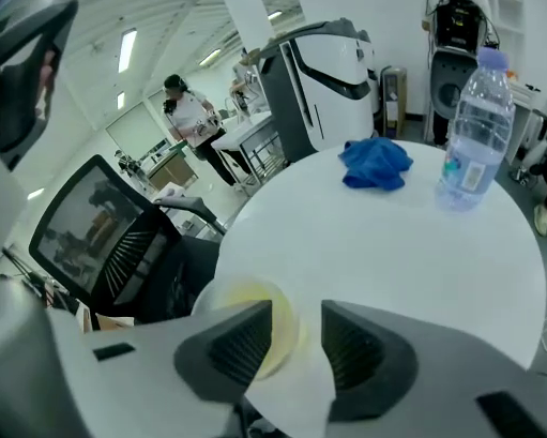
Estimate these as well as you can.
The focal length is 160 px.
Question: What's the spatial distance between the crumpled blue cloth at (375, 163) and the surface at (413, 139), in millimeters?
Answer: 1683 mm

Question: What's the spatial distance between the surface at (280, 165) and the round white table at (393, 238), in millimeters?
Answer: 1697 mm

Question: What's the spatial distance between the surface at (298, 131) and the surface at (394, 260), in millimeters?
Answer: 1144 mm

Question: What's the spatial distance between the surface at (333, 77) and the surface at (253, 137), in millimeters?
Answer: 839 mm

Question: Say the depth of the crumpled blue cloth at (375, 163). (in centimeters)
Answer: 19.9 cm

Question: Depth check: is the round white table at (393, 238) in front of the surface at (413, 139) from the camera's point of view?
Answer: yes

